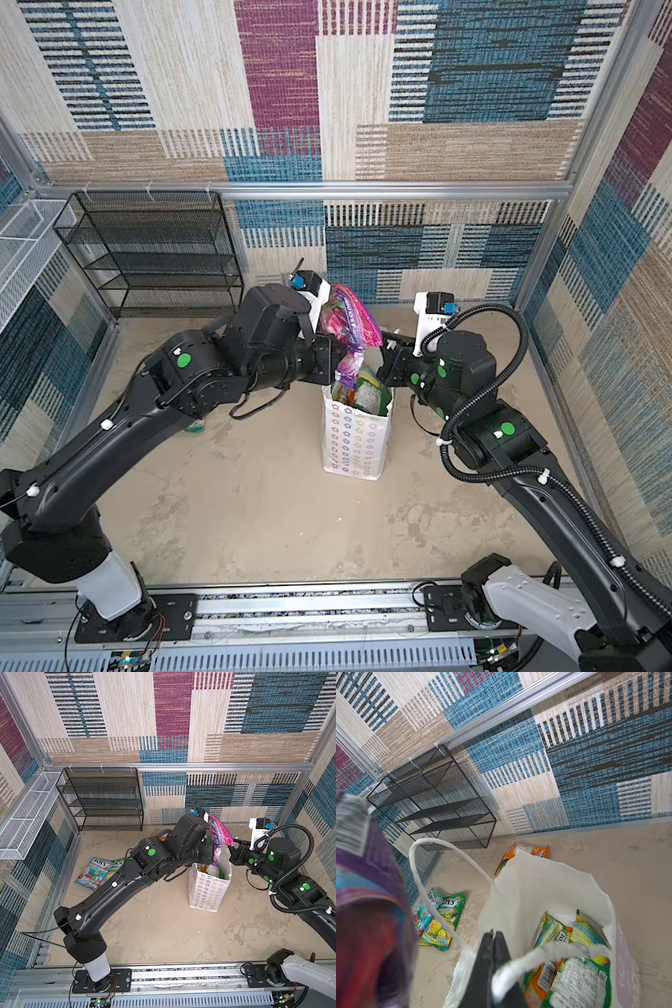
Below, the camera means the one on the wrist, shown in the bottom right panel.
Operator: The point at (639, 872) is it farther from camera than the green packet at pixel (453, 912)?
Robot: Nope
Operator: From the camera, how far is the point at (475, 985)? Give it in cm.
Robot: 6.3
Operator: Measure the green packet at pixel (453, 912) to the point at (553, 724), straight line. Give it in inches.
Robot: 22.1
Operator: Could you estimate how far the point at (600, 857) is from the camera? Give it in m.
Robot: 0.510
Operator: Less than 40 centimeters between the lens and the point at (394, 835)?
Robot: Nope
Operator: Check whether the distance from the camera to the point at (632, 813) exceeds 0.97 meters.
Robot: Nope
